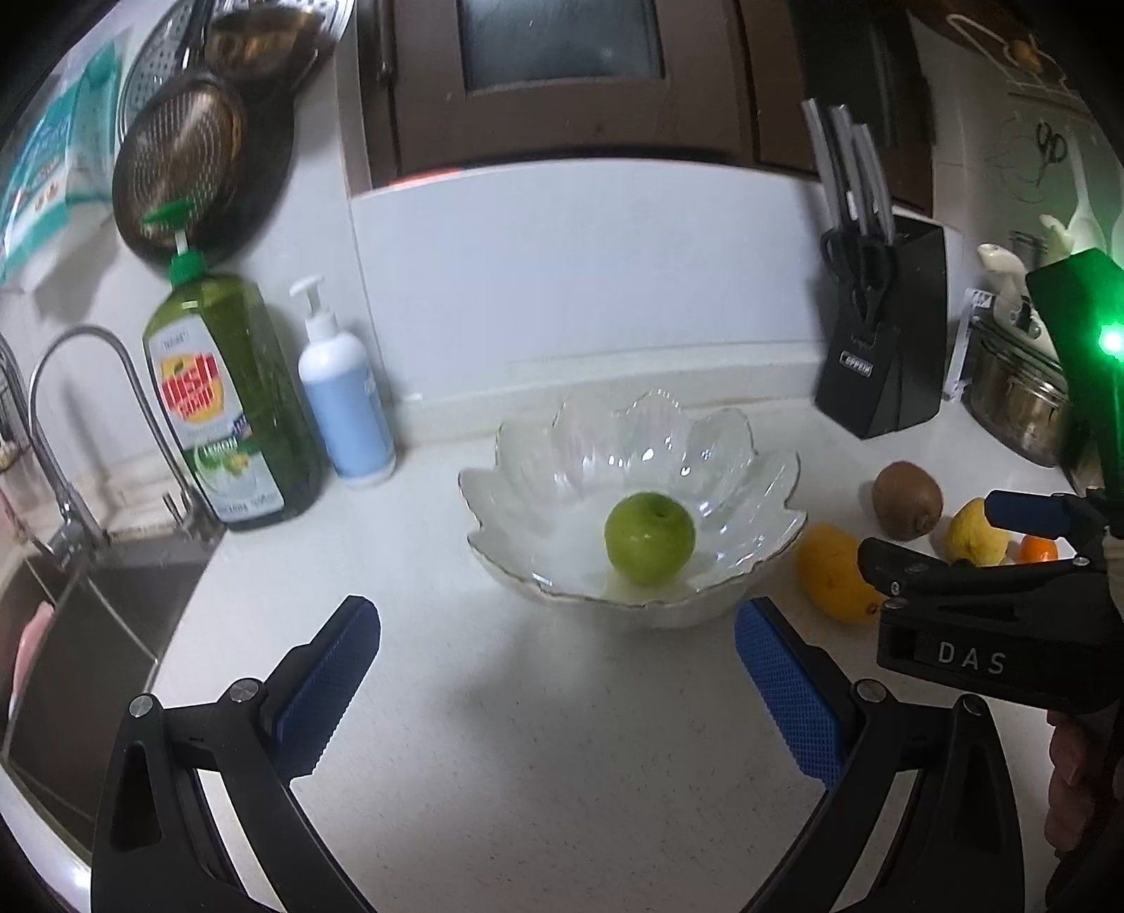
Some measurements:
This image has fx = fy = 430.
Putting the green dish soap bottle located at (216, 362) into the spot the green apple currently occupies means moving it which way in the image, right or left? right
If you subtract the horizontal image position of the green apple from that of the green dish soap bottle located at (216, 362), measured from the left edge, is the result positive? no
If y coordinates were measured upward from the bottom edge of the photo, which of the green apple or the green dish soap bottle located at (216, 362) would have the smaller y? the green apple
